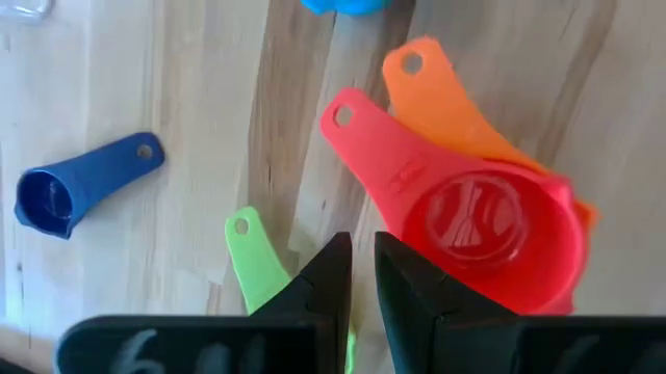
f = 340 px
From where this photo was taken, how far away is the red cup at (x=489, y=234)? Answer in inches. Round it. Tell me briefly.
The red cup at (x=489, y=234) has a depth from the camera of 8 inches.

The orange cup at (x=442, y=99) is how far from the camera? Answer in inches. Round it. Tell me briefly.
Seen from the camera, the orange cup at (x=442, y=99) lies at a depth of 6 inches.

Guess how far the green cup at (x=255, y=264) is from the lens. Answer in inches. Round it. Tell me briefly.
In camera coordinates, the green cup at (x=255, y=264) has a depth of 9 inches.

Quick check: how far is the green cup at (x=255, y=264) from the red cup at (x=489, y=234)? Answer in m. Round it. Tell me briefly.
From the green cup at (x=255, y=264) to the red cup at (x=489, y=234) it is 0.14 meters.

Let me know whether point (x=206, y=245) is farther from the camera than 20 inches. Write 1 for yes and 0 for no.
0

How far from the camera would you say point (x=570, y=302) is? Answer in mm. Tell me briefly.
Relative to the camera, point (x=570, y=302) sits at a depth of 149 millimeters.

